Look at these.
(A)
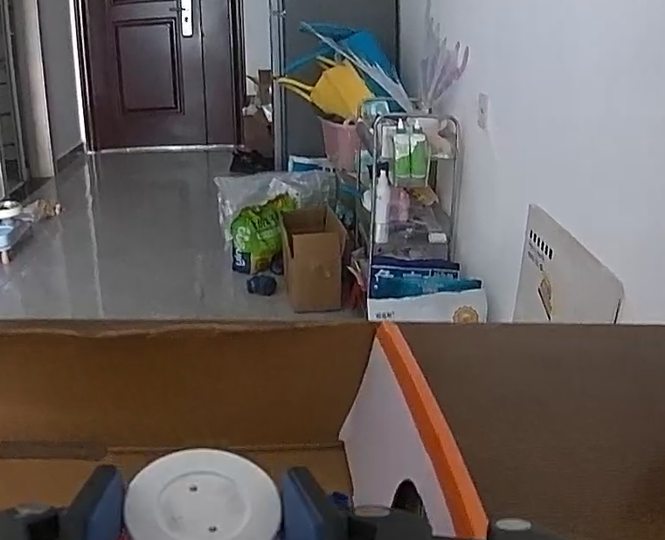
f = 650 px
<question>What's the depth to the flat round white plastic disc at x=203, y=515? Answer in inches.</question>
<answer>4.7</answer>
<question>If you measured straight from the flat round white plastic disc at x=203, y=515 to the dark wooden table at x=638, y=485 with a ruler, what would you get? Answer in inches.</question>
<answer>10.5</answer>
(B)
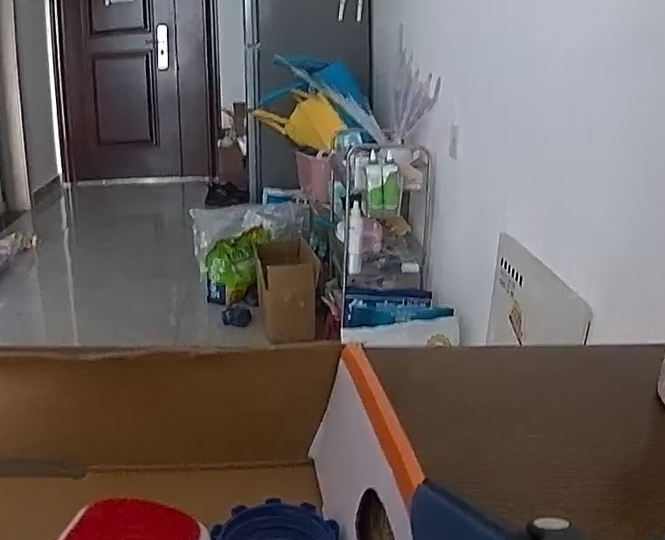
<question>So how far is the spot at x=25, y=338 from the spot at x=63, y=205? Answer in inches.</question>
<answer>77.3</answer>
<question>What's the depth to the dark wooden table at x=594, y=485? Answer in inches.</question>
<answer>12.8</answer>
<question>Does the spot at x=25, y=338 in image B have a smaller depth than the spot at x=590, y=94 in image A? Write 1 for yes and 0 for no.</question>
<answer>0</answer>
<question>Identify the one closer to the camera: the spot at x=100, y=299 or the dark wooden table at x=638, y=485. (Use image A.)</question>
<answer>dark wooden table at x=638, y=485</answer>
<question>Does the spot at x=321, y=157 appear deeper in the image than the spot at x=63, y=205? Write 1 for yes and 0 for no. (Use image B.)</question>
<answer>0</answer>
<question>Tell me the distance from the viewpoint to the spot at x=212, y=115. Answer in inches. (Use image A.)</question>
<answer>178.3</answer>
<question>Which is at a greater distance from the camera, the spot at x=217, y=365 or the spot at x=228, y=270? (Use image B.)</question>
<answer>spot at x=228, y=270</answer>
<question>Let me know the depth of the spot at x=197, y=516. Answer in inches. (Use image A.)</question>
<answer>4.7</answer>
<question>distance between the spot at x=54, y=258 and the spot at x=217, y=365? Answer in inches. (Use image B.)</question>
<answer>118.7</answer>
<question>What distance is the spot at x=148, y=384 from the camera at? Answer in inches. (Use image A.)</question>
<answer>11.4</answer>
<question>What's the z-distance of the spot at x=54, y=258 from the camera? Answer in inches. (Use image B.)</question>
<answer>118.8</answer>
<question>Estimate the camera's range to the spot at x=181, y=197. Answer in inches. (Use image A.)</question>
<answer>137.0</answer>
